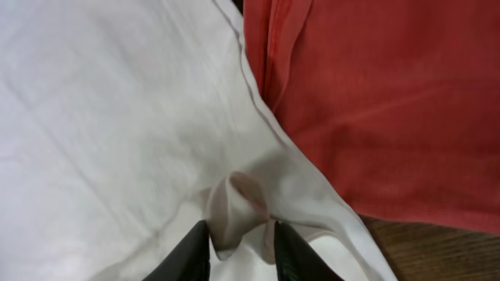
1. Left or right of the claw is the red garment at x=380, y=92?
Right.
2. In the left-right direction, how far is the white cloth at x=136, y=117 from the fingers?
Left 6.9 cm.
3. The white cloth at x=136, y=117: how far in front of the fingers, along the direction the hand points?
7.6 cm.
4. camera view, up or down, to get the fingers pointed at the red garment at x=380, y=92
Up.
